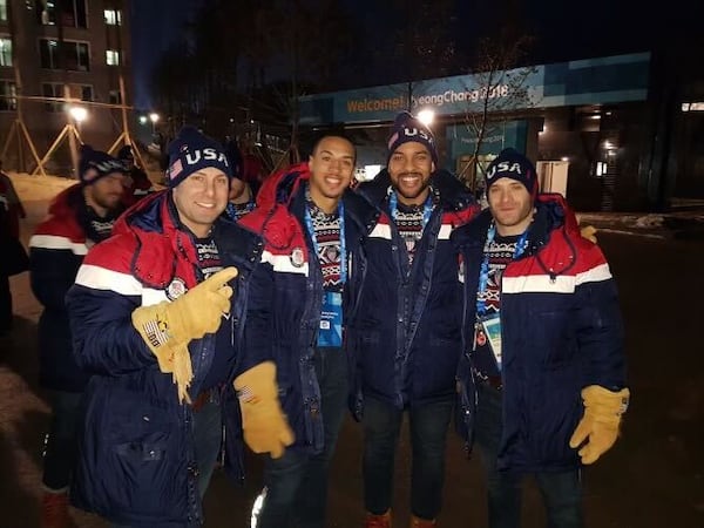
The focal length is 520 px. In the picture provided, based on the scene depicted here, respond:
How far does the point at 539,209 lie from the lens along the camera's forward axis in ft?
8.57

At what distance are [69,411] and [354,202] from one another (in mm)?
2020

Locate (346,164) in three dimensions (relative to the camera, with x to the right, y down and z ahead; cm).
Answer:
(-3, -54, 283)

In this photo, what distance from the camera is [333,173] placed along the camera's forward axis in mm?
2791

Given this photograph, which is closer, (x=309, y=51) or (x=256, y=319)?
(x=256, y=319)

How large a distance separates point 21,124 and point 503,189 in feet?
82.3

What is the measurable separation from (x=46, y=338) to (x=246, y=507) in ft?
5.33

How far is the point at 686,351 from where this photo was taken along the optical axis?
20.2ft

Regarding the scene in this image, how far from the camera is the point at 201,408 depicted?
2213 mm

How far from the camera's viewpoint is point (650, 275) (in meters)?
10.2

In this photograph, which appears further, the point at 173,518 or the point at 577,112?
the point at 577,112

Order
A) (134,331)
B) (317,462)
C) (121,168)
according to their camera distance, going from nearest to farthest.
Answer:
(134,331), (317,462), (121,168)

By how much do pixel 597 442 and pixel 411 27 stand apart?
16.5 metres

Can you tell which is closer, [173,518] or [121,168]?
[173,518]

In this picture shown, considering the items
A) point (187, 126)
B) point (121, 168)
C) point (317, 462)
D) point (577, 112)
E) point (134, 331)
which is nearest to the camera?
point (134, 331)

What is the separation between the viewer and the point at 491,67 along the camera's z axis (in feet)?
53.4

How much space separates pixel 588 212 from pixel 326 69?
40.1 feet

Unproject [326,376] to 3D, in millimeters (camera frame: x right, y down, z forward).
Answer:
(-137, 609, 2812)

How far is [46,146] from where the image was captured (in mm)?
32219

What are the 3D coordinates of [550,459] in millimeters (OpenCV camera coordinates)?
(957, 940, 2490)

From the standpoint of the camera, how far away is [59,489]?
9.90 ft

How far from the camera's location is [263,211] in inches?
109

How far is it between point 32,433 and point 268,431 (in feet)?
9.02
